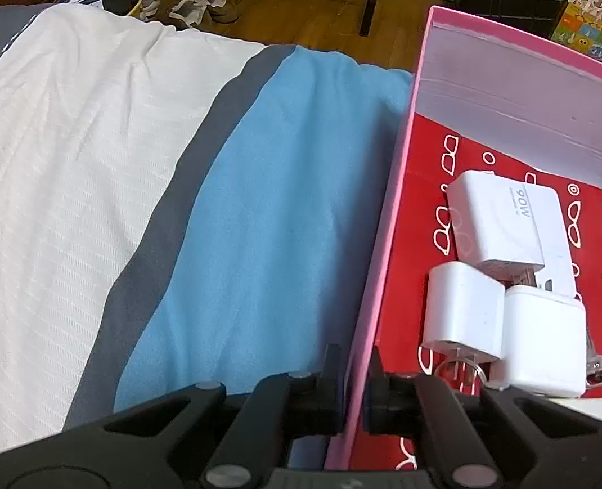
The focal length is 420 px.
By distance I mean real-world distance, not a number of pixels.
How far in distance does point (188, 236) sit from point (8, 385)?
0.15 meters

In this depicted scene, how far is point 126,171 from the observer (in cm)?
27.5

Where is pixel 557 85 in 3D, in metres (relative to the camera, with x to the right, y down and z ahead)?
(0.170, -0.111, 0.233)

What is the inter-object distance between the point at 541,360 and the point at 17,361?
294mm

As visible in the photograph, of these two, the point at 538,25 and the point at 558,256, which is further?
the point at 538,25

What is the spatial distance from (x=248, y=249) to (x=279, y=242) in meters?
0.02

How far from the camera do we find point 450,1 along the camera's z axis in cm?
132.0

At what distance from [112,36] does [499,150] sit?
0.38m

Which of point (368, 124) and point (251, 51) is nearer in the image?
point (368, 124)

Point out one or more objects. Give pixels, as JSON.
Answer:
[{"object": "open pink box", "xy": [383, 259]}]

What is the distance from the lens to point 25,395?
19.2cm

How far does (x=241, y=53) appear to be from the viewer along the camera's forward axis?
0.37 metres

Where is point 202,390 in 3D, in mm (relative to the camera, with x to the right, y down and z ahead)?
(-23, 33, 92)

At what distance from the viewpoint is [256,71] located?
0.34 m

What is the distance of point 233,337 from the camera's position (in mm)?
223

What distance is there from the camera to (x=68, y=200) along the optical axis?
259 mm

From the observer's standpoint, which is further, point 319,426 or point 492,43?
point 492,43

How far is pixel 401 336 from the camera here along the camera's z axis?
0.20 meters
